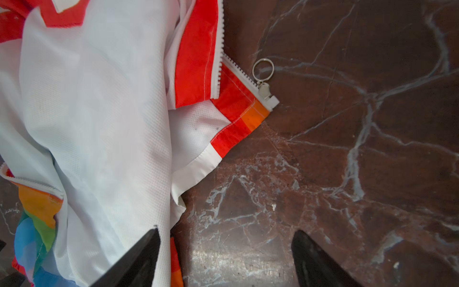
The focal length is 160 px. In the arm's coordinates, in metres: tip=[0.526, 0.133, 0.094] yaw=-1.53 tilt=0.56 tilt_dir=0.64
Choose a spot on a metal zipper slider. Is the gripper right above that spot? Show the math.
Metal zipper slider: at (264, 89)
Going straight down, the gripper lands at: (247, 195)
Gap right in the picture ≈ 0.019 m
Gap up in the picture ≈ 0.099 m
Picture right, in the arm's axes = (cos(yaw), sin(yaw)) = (cos(-1.53), sin(-1.53)) = (0.041, -0.999)
Picture up, in the arm's axes = (-sin(yaw), cos(yaw)) = (0.999, 0.041)
Move = gap right · picture right + gap up · picture up = 0.019 · (0.041, -0.999) + 0.099 · (0.999, 0.041) = (0.100, -0.015) m
Target = tip + move = (0.526, 0.133) + (0.100, -0.015) = (0.626, 0.118) m
Distance to move = √(0.100² + (-0.015)²) = 0.101 m
Lined up (within 0.02 m)? 0.101 ≥ 0.02, so no
